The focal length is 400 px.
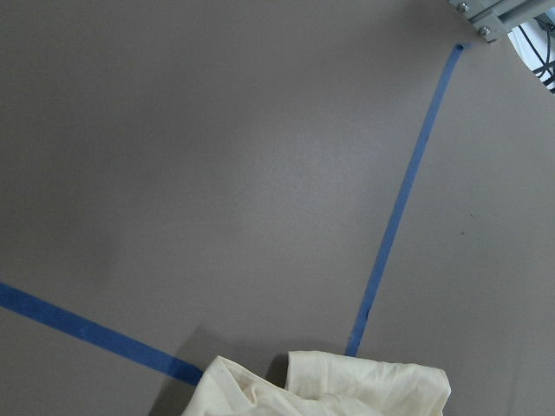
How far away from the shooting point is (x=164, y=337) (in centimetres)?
22.8

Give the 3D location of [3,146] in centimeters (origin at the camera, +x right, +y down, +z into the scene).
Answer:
(-13.8, -3.2, 20.2)

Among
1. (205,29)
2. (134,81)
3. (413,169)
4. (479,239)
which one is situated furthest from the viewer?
(479,239)

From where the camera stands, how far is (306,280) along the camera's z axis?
0.28 m

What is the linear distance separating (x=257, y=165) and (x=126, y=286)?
0.359 feet

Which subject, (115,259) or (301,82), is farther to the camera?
(301,82)

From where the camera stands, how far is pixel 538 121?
420 millimetres

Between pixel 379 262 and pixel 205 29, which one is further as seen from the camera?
pixel 379 262

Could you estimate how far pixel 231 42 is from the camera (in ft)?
0.87

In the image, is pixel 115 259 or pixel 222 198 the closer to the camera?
pixel 115 259

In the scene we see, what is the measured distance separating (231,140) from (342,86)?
0.340 feet

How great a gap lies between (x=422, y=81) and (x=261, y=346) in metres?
0.25

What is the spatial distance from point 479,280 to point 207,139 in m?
0.27

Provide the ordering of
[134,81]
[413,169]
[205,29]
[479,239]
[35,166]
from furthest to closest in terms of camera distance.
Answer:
[479,239]
[413,169]
[205,29]
[134,81]
[35,166]

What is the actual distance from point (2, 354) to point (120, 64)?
0.538ft

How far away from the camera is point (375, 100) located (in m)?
0.32

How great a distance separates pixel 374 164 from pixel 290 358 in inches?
6.13

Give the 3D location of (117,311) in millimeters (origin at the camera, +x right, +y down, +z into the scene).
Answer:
(-87, 55, 218)

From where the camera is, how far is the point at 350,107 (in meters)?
0.31

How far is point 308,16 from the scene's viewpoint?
0.30m

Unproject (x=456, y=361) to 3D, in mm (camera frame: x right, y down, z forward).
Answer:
(147, 125, 333)

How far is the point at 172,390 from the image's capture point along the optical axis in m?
0.23

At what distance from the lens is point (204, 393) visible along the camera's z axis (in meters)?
0.22
